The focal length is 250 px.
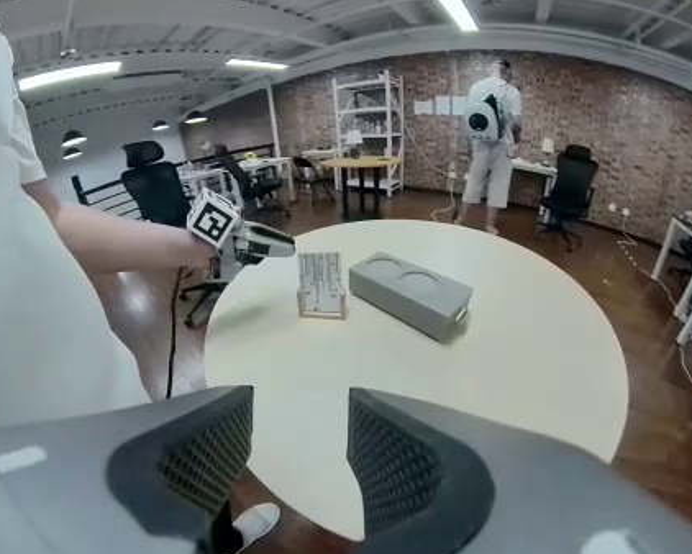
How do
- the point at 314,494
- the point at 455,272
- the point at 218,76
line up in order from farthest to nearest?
1. the point at 218,76
2. the point at 455,272
3. the point at 314,494

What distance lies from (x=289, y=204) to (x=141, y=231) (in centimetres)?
364.1

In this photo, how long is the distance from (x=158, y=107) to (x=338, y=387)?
274.38 inches

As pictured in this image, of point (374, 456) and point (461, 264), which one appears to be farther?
point (461, 264)

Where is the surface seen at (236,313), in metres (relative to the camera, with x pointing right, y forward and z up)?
(-0.247, 0.528, -0.087)

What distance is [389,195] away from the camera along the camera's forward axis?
3.792m

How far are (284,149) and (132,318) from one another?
4.976 metres

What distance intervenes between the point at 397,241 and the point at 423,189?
3.628 m

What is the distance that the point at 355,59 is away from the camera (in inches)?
135.27

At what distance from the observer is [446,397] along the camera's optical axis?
0.372m

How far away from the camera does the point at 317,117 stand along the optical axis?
4.380 meters

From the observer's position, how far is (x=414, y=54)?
9.914 feet

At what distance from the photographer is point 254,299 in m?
0.576

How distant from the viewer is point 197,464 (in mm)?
66

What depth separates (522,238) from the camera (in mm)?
2505

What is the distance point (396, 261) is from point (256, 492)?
0.899 metres

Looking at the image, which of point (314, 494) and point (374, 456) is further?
point (314, 494)

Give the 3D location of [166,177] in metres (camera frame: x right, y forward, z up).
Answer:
(-1.161, 1.297, 0.661)

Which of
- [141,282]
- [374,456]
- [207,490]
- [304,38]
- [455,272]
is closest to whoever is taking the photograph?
[207,490]

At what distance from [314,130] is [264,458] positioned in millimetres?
5382

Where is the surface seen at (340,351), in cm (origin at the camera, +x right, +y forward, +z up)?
(-0.8, 45.1, -13.8)

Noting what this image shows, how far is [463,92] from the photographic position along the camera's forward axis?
2.988 meters

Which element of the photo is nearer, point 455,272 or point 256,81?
point 455,272
